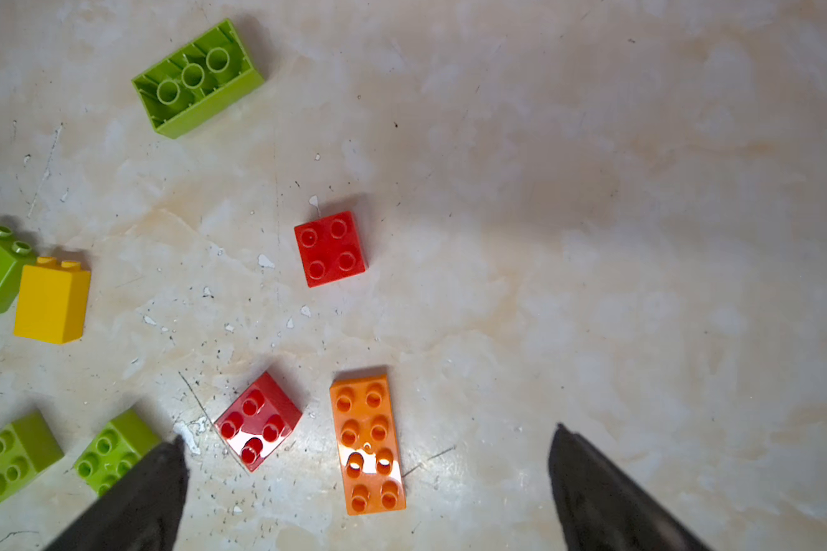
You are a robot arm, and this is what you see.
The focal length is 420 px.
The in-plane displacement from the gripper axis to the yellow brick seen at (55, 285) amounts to 18.1 centimetres left and 5.0 centimetres down.
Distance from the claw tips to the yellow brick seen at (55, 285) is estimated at 23.2 centimetres.
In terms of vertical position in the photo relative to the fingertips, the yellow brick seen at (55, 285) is further up.
